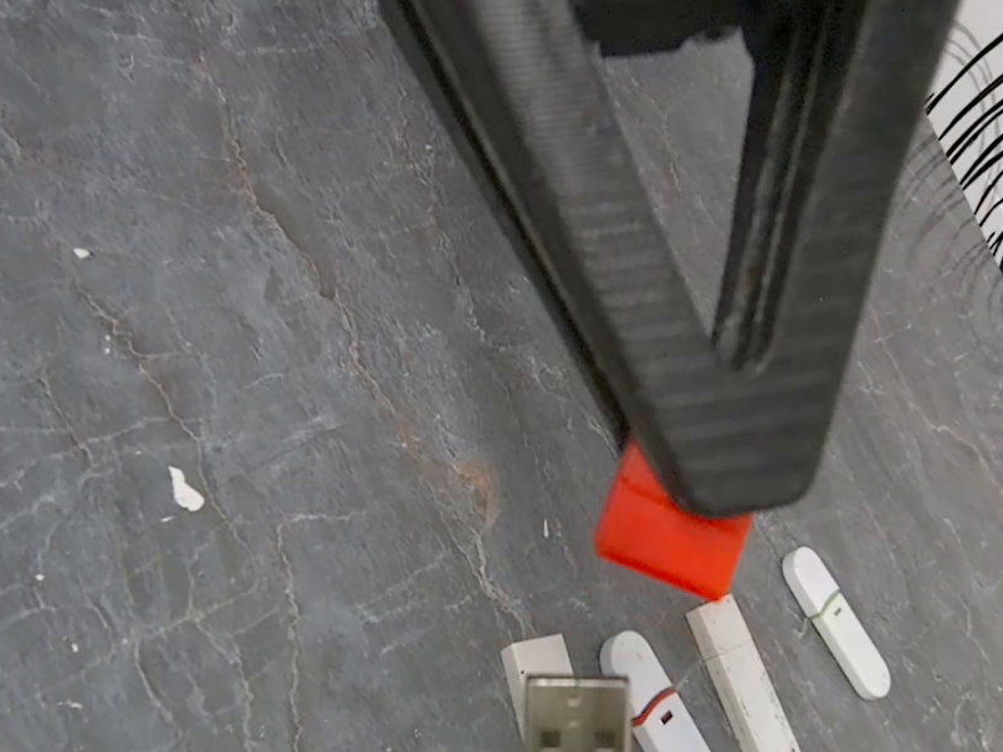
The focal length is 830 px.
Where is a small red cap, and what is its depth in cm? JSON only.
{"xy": [687, 551], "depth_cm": 9.9}
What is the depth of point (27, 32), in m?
0.229
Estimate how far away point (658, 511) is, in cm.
9.8
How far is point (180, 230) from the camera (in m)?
0.232
